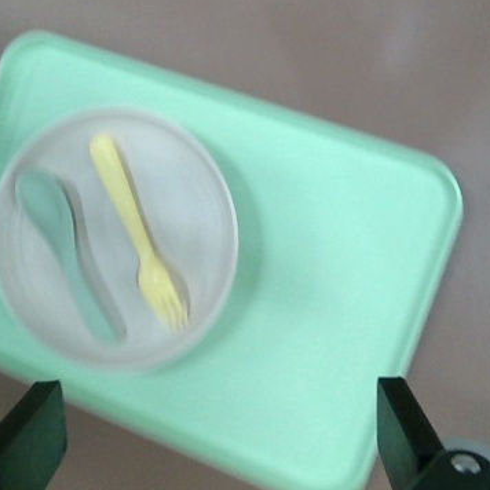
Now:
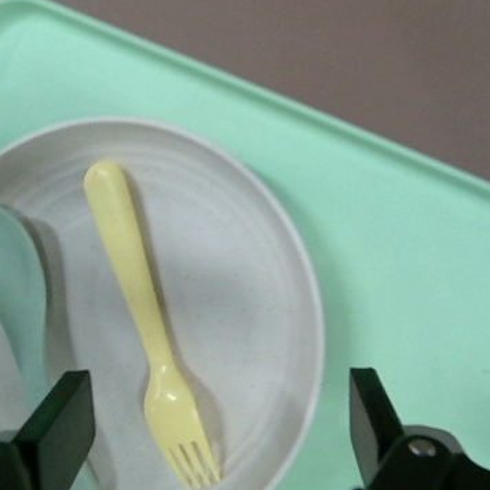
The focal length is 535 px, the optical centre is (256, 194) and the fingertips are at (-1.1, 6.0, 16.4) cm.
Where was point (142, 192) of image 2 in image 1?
[125, 153]
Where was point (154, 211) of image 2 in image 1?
[134, 164]
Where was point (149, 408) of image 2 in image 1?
[141, 284]
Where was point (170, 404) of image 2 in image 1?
[154, 281]
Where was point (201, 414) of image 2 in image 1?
[173, 284]
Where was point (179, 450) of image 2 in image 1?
[162, 308]
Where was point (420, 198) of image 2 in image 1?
[295, 139]
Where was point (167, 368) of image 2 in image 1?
[150, 258]
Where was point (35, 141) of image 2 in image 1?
[56, 127]
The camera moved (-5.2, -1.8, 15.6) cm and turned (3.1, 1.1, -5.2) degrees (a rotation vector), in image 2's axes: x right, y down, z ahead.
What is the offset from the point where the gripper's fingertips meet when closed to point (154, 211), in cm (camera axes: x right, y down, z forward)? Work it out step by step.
Match in image 1: (134, 164)
Lens distortion: small
With the camera's turn undone = (134, 164) rotated by (-3.1, -1.1, 5.2) degrees = (125, 181)
Disparity in y = 181 − 211 = -30 px
Pixels from centre = 181 − 194 = -13 px
Depth = (focal length × move down − pixels from centre × move ahead) / disparity = (535 × (-1.8) − (-13) × 15.6) / (-30) = (-963 − (-202.8)) / (-30) = -760.2 / (-30) = 25.3 cm
Right of the camera = (x − centre x) × depth / focal length = (154 − 256) × 25.3 / 535 = -4.8 cm
Down from the camera = (y − centre y) × depth / focal length = (211 − 194) × 25.3 / 535 = 0.8 cm
From the fingertips = (right, down, depth) − fingertips = (-4.8, 0.8, 25.3) − (-1.1, 6.0, 16.4) = (-3.7, -5.2, 8.9) cm
Between the fingers? no
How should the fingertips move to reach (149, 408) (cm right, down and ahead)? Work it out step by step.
Match in image 1: (141, 284)
Lens distortion: small
With the camera's turn undone = (141, 284) rotated by (-3.1, -1.1, 5.2) degrees = (120, 303)
Disparity in y = 303 − 408 = -105 px
Pixels from centre = 303 − 194 = 109 px
Depth = (focal length × move down − pixels from centre × move ahead) / disparity = (535 × (-1.8) − 109 × 15.6) / (-105) = (-963 − 1700.4) / (-105) = -2663.4 / (-105) = 25.4 cm
Right of the camera = (x − centre x) × depth / focal length = (149 − 256) × 25.4 / 535 = -5.1 cm
Down from the camera = (y − centre y) × depth / focal length = (408 − 194) × 25.4 / 535 = 10.2 cm
From the fingertips = (right, down, depth) − fingertips = (-5.1, 10.2, 25.4) − (-1.1, 6.0, 16.4) = (-4.0, 4.2, 9.0) cm
Between the fingers? no
